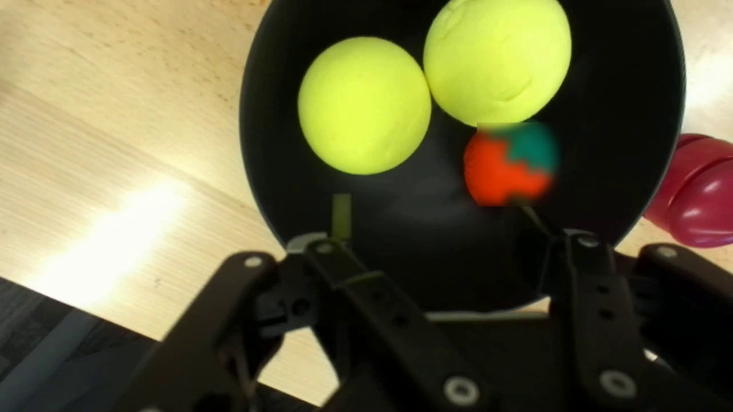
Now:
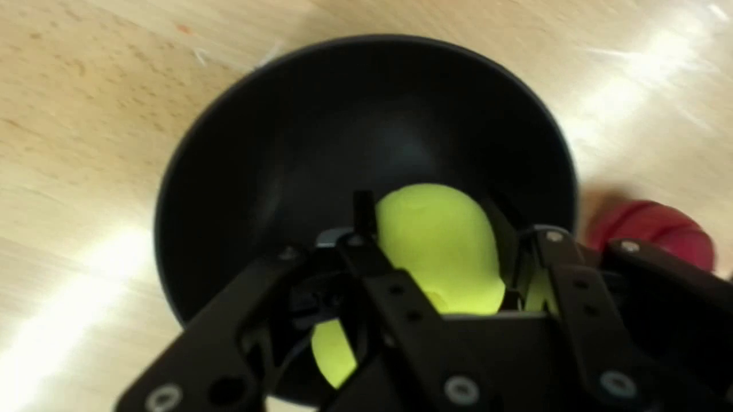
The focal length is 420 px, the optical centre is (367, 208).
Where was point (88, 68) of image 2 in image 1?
out of view
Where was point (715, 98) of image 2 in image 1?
out of view
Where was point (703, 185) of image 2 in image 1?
out of view
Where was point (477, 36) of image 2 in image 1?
out of view
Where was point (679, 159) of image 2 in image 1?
out of view
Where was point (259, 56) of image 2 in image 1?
out of view
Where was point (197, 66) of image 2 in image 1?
out of view
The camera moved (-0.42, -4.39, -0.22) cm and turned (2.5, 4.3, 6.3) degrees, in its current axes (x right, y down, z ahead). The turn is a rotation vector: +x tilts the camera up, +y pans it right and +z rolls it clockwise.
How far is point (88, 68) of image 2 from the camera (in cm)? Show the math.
In image 1: out of view, so can't triangulate
Depth ≈ 19.0 cm
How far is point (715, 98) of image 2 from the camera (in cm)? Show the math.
In image 1: out of view, so can't triangulate
Depth ≈ 22.4 cm
